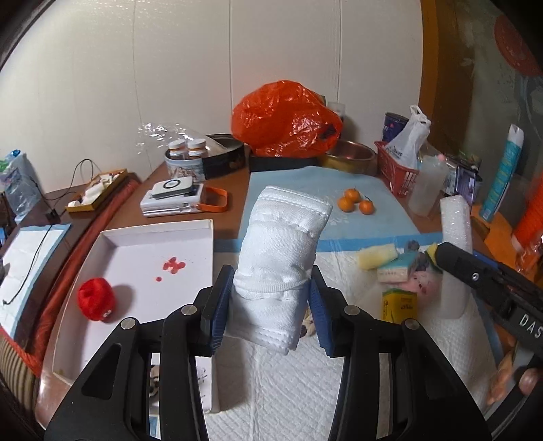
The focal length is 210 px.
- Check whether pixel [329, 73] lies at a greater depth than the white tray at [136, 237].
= yes
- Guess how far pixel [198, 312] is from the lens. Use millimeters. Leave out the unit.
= 75
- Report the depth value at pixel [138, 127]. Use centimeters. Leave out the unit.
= 68.8
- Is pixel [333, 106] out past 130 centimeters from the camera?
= no
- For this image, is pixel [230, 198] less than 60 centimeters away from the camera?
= yes
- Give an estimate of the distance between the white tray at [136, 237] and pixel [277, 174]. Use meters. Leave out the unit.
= 0.376
